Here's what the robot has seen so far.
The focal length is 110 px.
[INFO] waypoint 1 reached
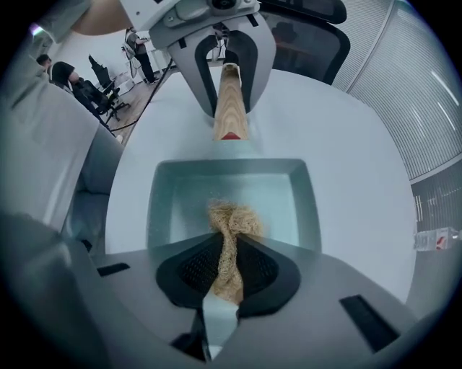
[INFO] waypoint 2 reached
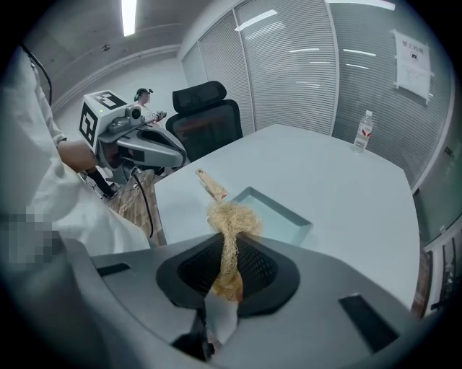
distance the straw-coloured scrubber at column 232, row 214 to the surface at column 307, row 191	27.3 cm.
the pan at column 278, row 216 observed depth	24.5 cm.
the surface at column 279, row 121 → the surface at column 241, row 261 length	150.6 cm.
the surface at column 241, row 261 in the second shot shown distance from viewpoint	8.6 cm.
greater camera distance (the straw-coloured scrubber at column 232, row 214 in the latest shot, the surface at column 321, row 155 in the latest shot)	The surface at column 321, row 155 in the latest shot.
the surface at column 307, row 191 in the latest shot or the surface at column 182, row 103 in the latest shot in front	The surface at column 307, row 191 in the latest shot.
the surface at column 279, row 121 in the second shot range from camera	119.6 cm.
